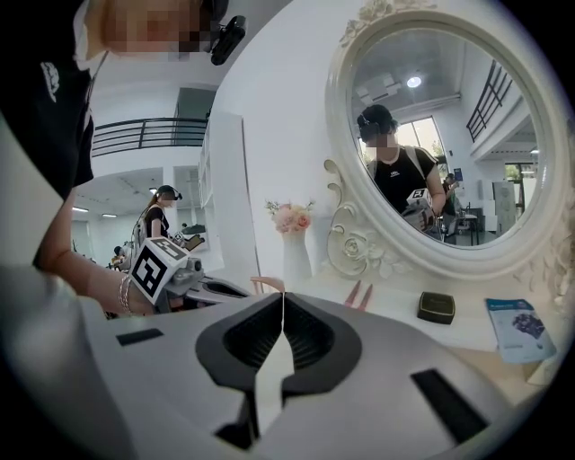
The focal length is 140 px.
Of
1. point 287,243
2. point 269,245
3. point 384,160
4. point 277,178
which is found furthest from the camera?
point 269,245

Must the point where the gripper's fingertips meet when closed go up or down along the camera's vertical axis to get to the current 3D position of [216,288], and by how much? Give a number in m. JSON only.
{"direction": "down", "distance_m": 0.051}

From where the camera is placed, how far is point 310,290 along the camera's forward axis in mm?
317

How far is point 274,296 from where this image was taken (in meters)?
0.101

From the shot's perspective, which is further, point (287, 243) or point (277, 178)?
point (277, 178)

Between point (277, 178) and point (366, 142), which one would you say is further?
point (277, 178)

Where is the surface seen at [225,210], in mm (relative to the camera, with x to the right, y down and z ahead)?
(-408, -110, 856)

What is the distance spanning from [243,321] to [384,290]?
32.2 centimetres

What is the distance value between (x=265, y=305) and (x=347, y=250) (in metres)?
0.279

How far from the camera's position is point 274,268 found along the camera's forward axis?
2.687 ft

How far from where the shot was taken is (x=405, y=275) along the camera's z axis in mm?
223

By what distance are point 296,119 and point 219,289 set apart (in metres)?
0.583

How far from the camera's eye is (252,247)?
0.974 m

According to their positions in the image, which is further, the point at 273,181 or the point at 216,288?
the point at 273,181

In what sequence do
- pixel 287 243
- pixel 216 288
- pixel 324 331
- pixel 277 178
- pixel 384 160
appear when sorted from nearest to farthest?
1. pixel 324 331
2. pixel 216 288
3. pixel 384 160
4. pixel 287 243
5. pixel 277 178

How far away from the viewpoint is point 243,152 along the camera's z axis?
0.917m

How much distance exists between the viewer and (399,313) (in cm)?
17.7

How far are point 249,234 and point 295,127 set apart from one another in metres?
0.735

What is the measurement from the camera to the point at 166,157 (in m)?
2.003

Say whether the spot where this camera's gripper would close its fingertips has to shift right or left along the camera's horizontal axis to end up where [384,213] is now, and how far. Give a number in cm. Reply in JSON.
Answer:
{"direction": "right", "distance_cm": 20.3}

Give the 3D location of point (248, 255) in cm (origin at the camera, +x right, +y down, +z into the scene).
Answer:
(-27.5, 20.6, 95.4)

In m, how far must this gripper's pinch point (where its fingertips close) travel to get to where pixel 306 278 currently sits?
0.303

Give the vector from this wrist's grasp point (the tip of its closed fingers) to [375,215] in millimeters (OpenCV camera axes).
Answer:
(192, -78, 145)

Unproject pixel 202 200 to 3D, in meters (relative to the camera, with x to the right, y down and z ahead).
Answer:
(-0.900, -0.283, 1.314)

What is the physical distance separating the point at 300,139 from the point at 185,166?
291.8 cm

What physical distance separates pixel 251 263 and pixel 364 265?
82.5 centimetres

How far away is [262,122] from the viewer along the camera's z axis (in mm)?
652
